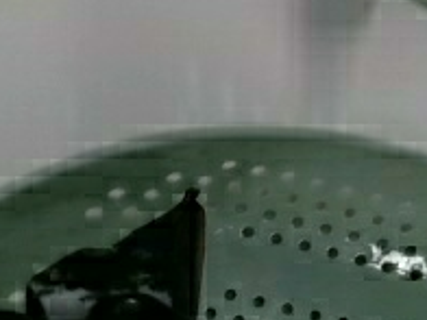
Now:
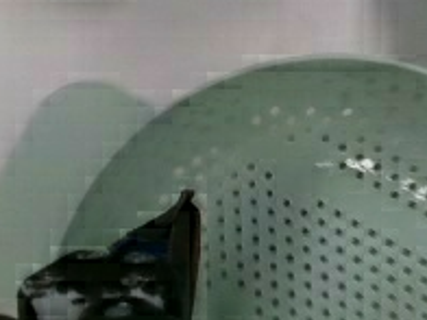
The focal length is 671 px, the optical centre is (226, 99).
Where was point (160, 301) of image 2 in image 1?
on the gripper
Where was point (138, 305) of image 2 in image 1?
on the gripper
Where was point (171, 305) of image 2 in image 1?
on the gripper
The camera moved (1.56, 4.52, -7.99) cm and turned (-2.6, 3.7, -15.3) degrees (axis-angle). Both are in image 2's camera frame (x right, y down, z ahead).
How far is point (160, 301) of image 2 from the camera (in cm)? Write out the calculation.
In image 1: it moves with the camera, so can't triangulate
Depth ≈ 10.7 cm
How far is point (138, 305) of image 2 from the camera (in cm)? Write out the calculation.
In image 1: it moves with the camera, so can't triangulate
Depth ≈ 10.2 cm
